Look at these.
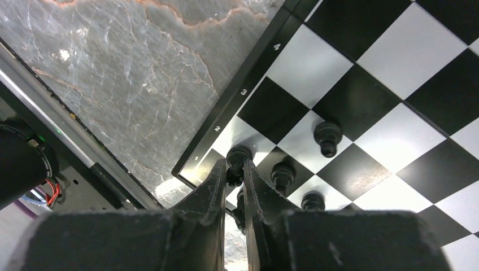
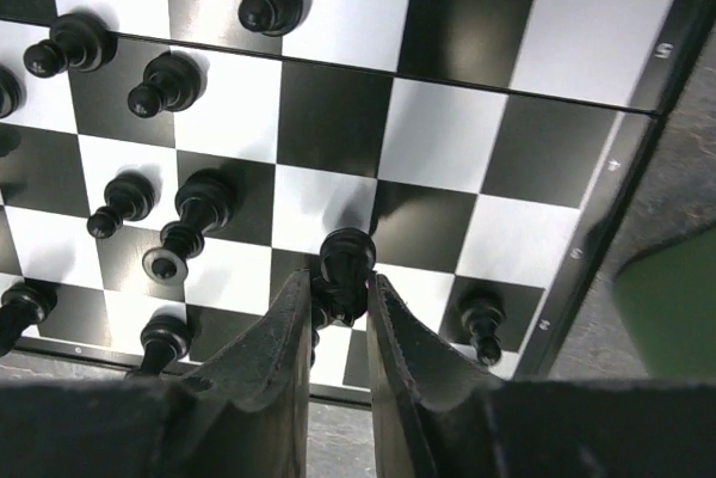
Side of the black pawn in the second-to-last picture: right.
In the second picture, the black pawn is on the left.
